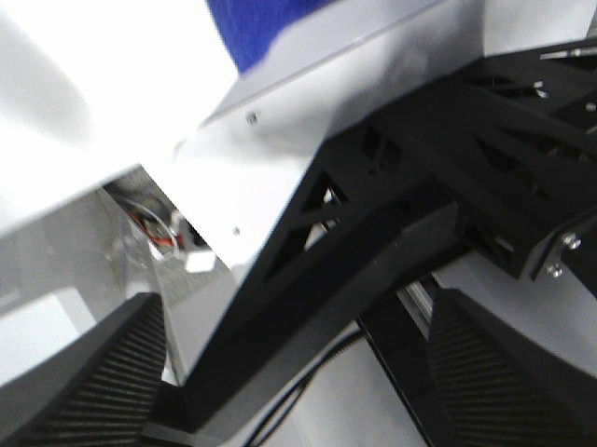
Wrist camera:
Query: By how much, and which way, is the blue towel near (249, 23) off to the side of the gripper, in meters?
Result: Roughly 0.012 m to the left.
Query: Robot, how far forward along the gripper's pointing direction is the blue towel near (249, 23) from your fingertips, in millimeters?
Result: That'd be 30 mm.
